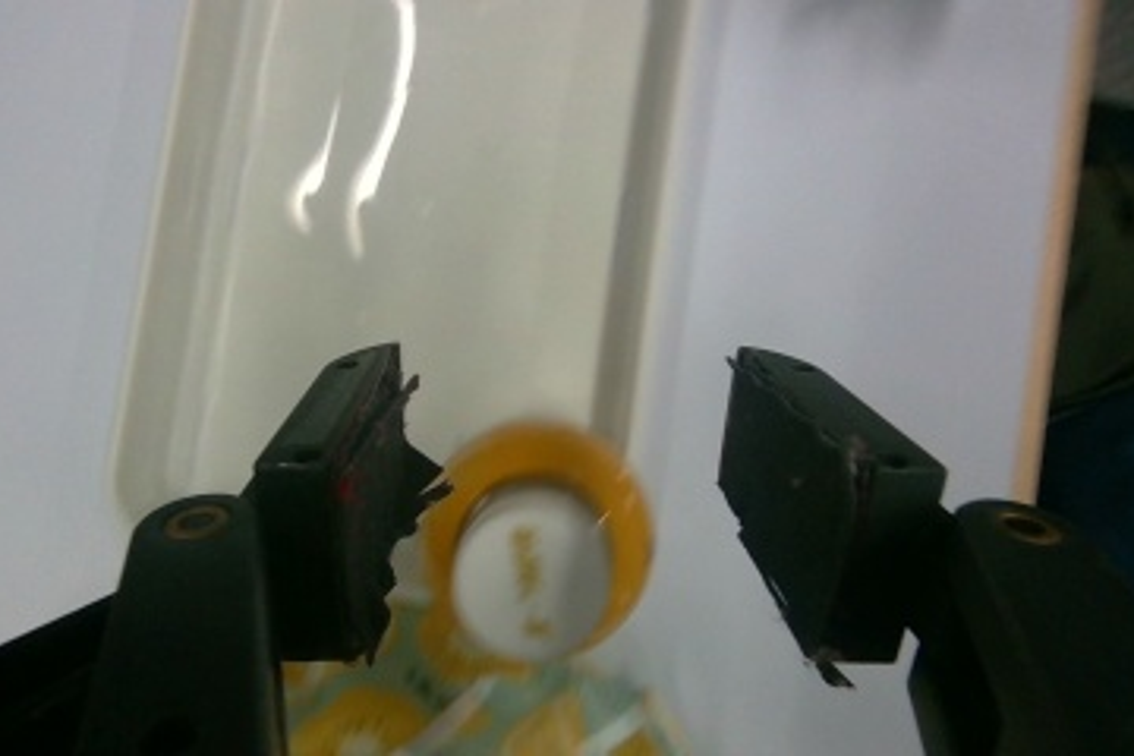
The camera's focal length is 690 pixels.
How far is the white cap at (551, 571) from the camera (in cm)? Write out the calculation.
Physical span: about 2.9 cm
Edge pixels: (455, 571), (609, 571)
Span in pixels = 609 - 455 = 154 px
Distance from the camera = focal length * physical span / span in pixels = 690 * 2.9 / 154 = 13.0 cm
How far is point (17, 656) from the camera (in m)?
0.06
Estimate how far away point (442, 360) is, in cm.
29.7
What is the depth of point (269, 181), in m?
0.31
